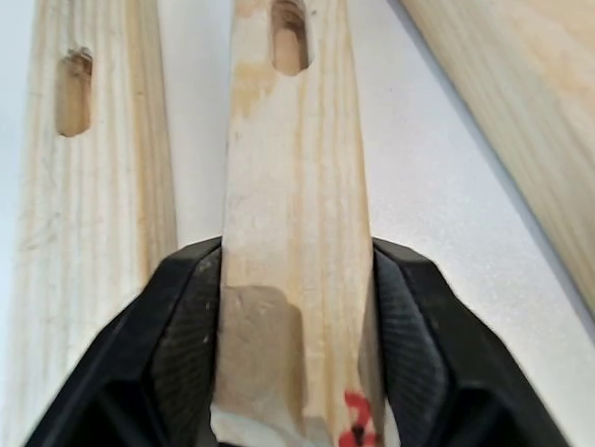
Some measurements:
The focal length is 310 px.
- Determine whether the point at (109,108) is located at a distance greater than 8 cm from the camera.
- Yes.
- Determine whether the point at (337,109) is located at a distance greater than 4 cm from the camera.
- Yes.
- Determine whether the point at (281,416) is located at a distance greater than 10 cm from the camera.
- No.
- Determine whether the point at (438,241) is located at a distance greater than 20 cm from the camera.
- No.
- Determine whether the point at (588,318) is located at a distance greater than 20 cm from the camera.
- No.
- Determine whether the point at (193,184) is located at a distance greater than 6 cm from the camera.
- Yes.
